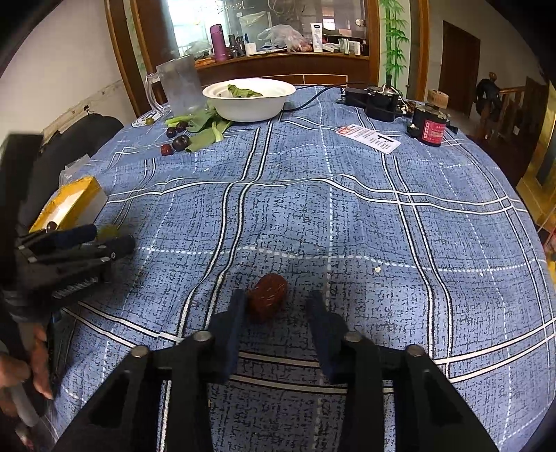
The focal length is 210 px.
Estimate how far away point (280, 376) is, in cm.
10.0
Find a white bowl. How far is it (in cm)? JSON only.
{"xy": [248, 104], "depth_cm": 25.7}
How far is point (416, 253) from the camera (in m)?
0.136
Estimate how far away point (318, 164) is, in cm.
20.6
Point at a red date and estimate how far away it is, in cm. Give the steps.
Position in the image: (268, 296)
Endpoints: (249, 314), (285, 279)
Size in the image = √((285 - 249)² + (314 - 279)²) = 50 px
Actual size ≈ 3.0 cm
Depth = focal length · actual size / size in the image = 210 · 3.0 / 50 = 12.6 cm
